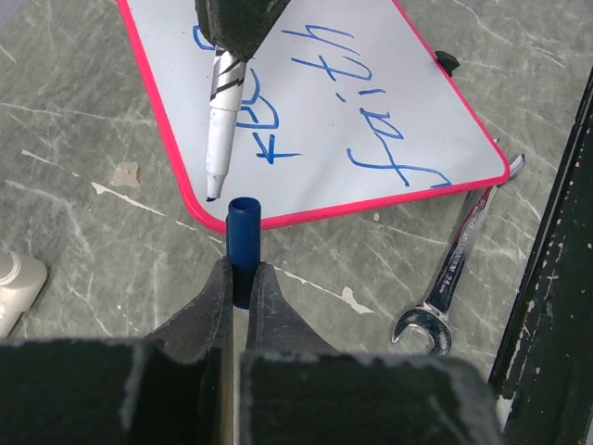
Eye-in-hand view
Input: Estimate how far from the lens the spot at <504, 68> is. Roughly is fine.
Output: 17 inches
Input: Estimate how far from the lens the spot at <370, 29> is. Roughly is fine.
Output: 15 inches
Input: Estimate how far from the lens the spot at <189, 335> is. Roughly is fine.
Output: 3 inches
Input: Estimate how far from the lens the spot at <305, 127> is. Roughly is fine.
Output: 11 inches
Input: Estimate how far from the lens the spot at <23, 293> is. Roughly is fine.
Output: 14 inches
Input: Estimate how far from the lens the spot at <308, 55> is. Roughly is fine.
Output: 13 inches
